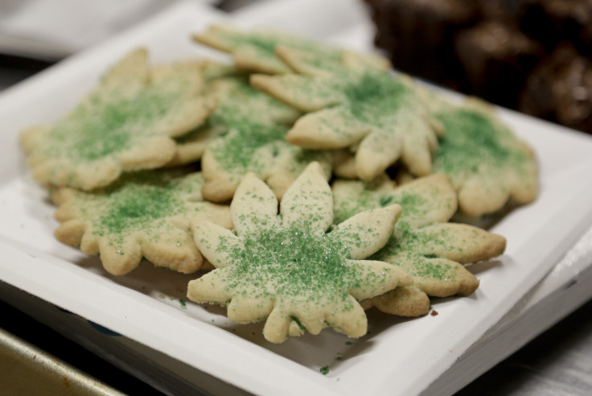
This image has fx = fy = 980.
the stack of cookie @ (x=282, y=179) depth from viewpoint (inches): 16.4
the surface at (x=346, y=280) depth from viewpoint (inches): 14.6
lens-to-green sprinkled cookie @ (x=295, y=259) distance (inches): 14.8
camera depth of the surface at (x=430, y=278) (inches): 15.1
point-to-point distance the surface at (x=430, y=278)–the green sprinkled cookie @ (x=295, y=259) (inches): 2.1
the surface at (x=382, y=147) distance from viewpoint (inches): 16.8
